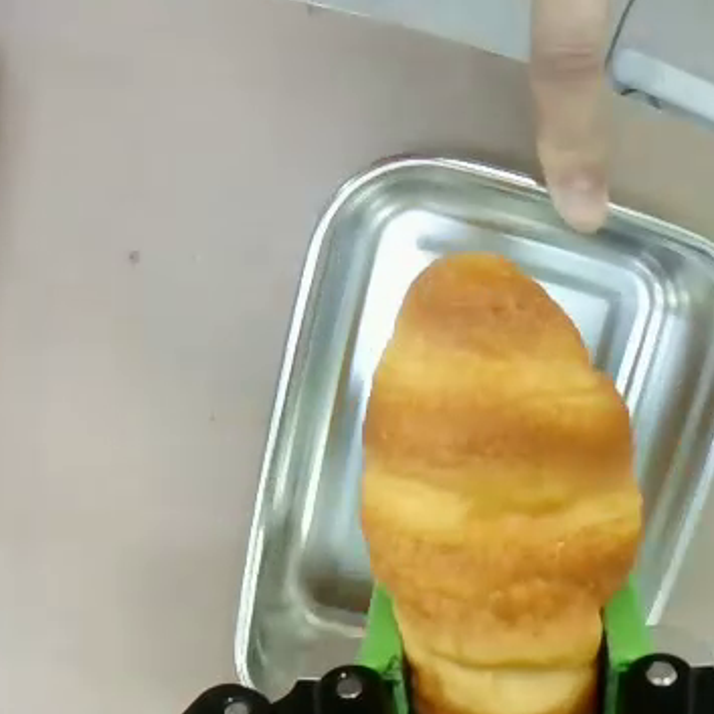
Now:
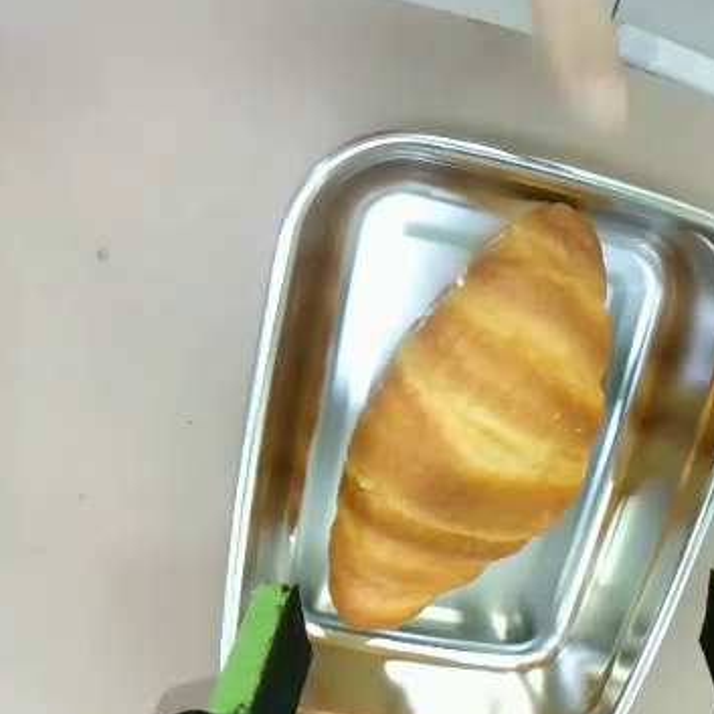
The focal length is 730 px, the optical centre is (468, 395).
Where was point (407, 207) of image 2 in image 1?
[422, 222]
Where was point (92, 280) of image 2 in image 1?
[123, 281]
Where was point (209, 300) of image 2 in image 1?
[234, 304]
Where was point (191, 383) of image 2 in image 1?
[214, 381]
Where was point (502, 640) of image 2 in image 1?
hidden
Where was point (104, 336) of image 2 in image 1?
[133, 335]
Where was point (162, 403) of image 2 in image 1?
[186, 399]
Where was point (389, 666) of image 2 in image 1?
hidden
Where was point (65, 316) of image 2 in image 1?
[97, 315]
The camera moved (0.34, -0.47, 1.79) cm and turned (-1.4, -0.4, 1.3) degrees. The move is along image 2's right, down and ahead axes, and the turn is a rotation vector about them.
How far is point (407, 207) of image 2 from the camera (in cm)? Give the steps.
Same point in image 1: (422, 222)
Lens distortion: small
Corrected for the turn = (422, 222) rotated by (1.4, 0.4, -1.3) degrees = (423, 204)
Shift in x = 423 - 407 = 16 px
Pixels from centre = 423 - 468 = -45 px
Depth = (focal length * move right - pixels from centre * move ahead) / shift = (730 * 0.34 - (-45) * 1.79) / 16 = (248.2 - (-80.55)) / 16 = 328.75 / 16 = 20.5 cm
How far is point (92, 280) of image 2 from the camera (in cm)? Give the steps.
Same point in image 1: (123, 281)
Lens distortion: too large to triangulate
Depth ≈ 21.1 cm
